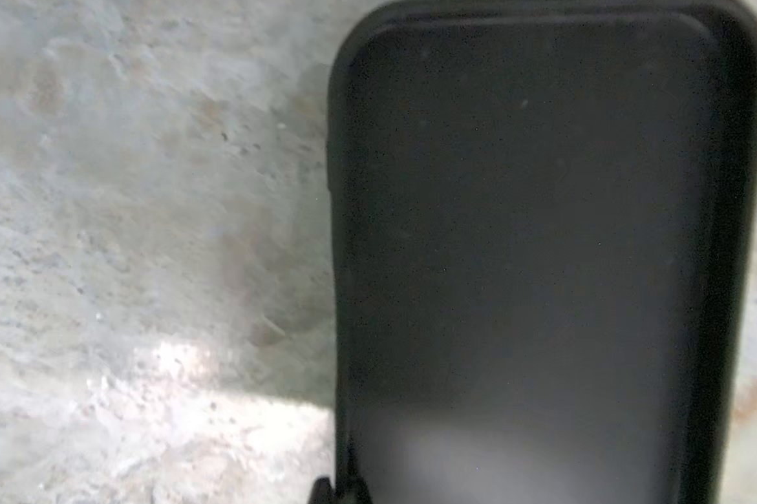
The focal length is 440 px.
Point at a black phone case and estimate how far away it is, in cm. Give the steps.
Pixel: (532, 288)
Edges: (335, 291), (737, 336)
Size in pixels = sqrt((737 - 335)^2 + (336 - 291)^2) = 405 px
True size: about 9.1 cm
Distance = focal length * true size / size in pixels = 440 * 9.1 / 405 = 9.9 cm
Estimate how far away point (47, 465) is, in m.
0.114
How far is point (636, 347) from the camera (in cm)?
9.9
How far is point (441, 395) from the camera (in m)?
0.102
